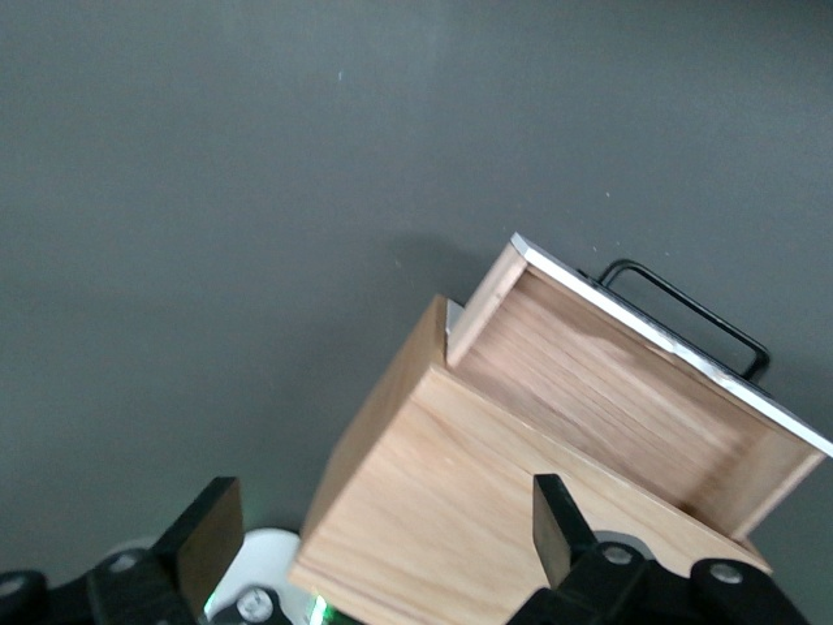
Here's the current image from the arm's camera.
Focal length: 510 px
the handle vert. offset from the tool axis, wrist cam = Up 0.031 metres
side offset from the jaws to the handle = Right 0.268 metres
the handle forward offset from the jaw tips along the gripper's axis = 0.262 metres
